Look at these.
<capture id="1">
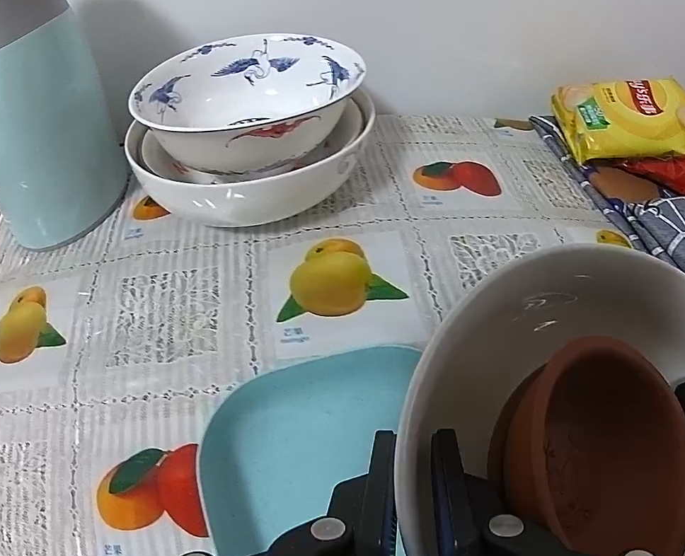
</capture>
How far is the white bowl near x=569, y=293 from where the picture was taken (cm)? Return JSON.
{"estimate_cm": 11.7}
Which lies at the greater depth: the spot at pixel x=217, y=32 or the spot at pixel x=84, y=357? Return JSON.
{"estimate": "spot at pixel x=217, y=32"}
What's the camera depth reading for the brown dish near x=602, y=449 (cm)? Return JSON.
{"estimate_cm": 10.7}
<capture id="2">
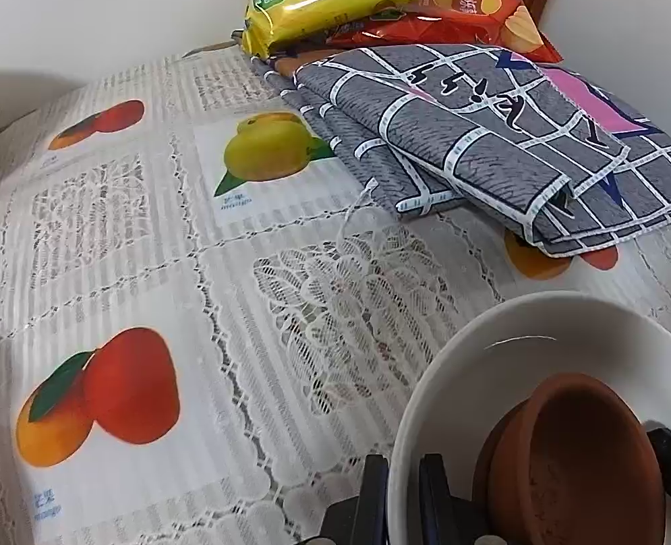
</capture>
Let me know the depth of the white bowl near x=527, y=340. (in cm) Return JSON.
{"estimate_cm": 11.5}
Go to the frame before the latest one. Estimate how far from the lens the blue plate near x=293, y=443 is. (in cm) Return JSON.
{"estimate_cm": 21.4}
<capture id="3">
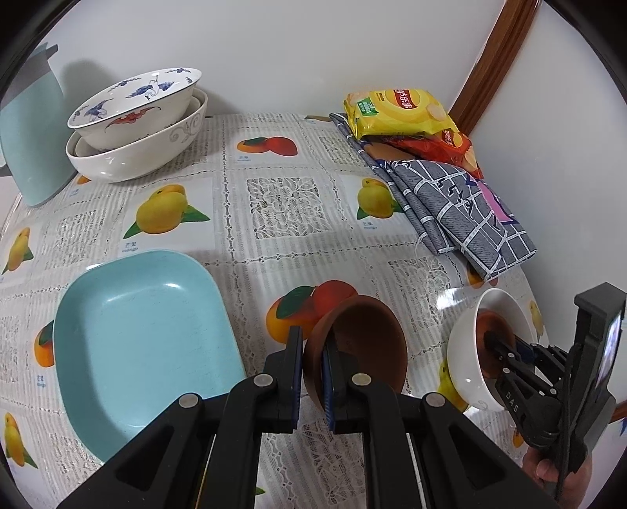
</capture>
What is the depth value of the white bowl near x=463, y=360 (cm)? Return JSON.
{"estimate_cm": 16.1}
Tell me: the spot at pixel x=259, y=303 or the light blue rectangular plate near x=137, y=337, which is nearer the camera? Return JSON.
{"estimate": "light blue rectangular plate near x=137, y=337"}
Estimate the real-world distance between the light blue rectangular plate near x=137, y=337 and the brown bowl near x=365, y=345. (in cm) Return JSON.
{"estimate_cm": 15.9}
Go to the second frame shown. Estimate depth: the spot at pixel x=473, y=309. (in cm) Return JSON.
{"estimate_cm": 18.1}
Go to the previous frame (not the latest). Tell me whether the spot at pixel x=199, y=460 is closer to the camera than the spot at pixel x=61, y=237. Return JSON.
{"estimate": true}
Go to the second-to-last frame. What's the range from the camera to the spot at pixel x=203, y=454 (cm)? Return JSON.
{"estimate_cm": 13.8}
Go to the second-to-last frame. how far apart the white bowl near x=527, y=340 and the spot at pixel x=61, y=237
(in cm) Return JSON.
{"estimate_cm": 24.1}
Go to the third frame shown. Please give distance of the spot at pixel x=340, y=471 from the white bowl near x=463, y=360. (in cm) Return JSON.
{"estimate_cm": 13.3}
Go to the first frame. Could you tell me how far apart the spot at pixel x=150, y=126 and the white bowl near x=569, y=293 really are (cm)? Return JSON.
{"estimate_cm": 25.8}
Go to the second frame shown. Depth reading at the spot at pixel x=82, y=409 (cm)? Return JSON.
{"estimate_cm": 14.5}
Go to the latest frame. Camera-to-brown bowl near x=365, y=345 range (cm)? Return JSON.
{"estimate_cm": 13.4}
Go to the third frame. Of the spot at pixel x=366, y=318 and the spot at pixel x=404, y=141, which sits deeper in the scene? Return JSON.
{"estimate": "spot at pixel x=404, y=141"}
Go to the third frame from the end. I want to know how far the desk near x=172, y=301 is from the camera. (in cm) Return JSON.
{"estimate_cm": 28.7}
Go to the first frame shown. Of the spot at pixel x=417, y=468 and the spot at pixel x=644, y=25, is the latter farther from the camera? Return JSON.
{"estimate": true}
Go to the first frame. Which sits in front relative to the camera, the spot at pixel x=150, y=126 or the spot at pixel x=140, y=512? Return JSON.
{"estimate": "spot at pixel x=140, y=512"}
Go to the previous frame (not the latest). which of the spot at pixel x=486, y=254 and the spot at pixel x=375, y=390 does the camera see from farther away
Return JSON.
{"estimate": "spot at pixel x=486, y=254"}
